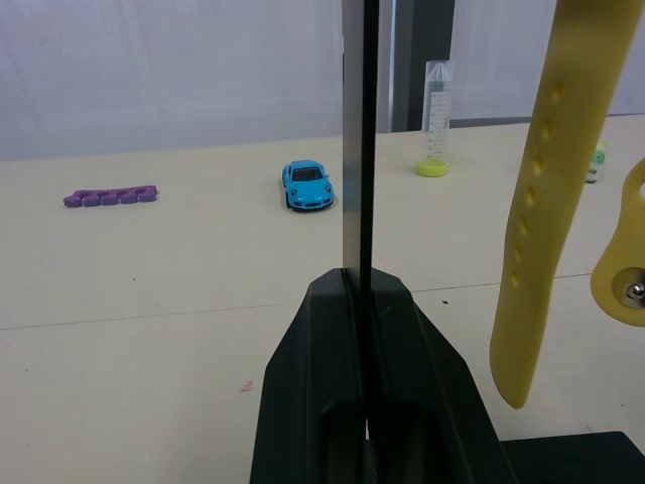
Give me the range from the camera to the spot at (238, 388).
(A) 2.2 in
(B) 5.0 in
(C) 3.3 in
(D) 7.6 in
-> (D)
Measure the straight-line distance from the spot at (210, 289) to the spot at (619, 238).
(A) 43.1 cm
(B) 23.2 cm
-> (B)
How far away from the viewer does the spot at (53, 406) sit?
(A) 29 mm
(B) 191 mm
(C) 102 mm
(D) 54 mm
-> (B)
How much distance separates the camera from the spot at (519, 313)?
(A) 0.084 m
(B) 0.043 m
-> (A)
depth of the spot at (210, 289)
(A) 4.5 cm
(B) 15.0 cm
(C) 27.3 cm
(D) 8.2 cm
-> (C)
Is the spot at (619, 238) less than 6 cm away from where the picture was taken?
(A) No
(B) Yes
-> (A)
